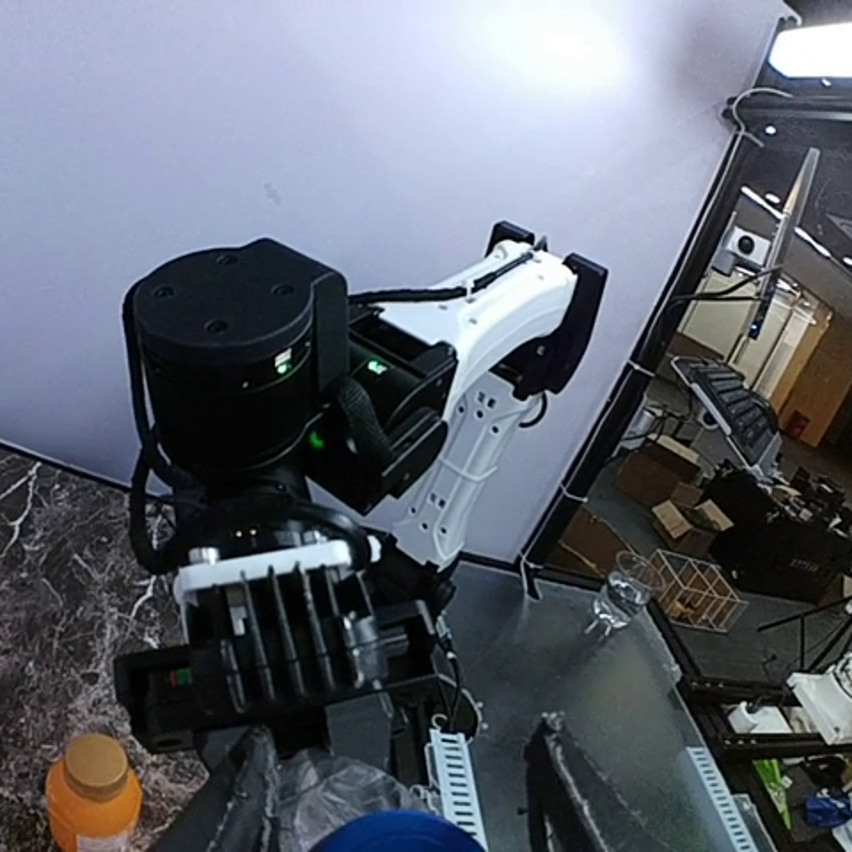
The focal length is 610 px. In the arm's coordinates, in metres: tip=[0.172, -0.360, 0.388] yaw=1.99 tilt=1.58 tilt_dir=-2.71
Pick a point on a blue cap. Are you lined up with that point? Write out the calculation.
Blue cap: at (389, 829)
Going straight down, the gripper lands: below the image
Error right in the image ≈ -0.003 m
Error up in the image ≈ -0.016 m, after correcting for the viewing angle (in raw pixels, the point is above the landing spot)
Image right, in the arm's axes = (cos(yaw), sin(yaw)) = (cos(1.99), sin(1.99)) = (-0.407, 0.913)
Image up, in the arm's axes = (-sin(yaw), cos(yaw)) = (-0.913, -0.407)
Move = error right × image right + error up × image up = -0.003 × (-0.407, 0.913) + (-0.016) × (-0.913, -0.407) = (0.016, 0.004) m
New position = tip + move = (0.172, -0.360) + (0.016, 0.004) = (0.188, -0.356) m
Length of the move = √(0.016² + 0.004²) = 0.016 m
Lined up (within 0.02 m)? 0.016 < 0.02, so yes
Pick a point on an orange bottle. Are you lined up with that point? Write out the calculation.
Orange bottle: at (93, 781)
Going straight down, the gripper lands: below the image
Error right in the image ≈ -0.089 m
Error up in the image ≈ 0.112 m
Image right, in the arm's axes = (cos(yaw), sin(yaw)) = (cos(1.99), sin(1.99)) = (-0.407, 0.913)
Image up, in the arm's axes = (-sin(yaw), cos(yaw)) = (-0.913, -0.407)
Move = error right × image right + error up × image up = -0.089 × (-0.407, 0.913) + 0.112 × (-0.913, -0.407) = (-0.066, -0.127) m
New position = tip + move = (0.172, -0.360) + (-0.066, -0.127) = (0.106, -0.487) m
Length of the move = √((-0.066)² + (-0.127)²) = 0.143 m
Lined up (within 0.02 m)? 0.143 ≥ 0.02, so no
